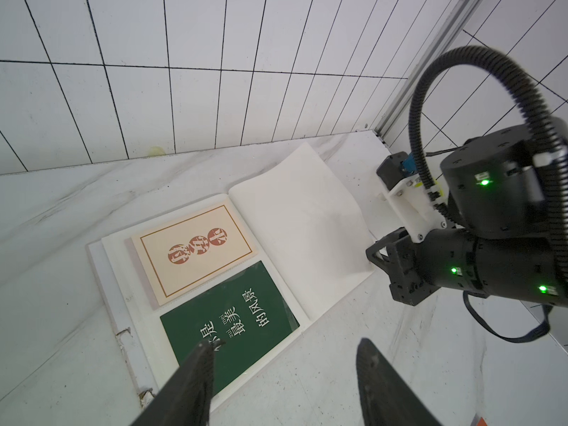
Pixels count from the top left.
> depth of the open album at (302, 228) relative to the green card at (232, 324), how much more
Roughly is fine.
12cm
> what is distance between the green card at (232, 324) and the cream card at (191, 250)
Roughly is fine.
11cm
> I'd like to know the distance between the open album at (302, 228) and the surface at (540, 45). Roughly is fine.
54cm
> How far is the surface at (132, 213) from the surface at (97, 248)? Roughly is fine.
6cm
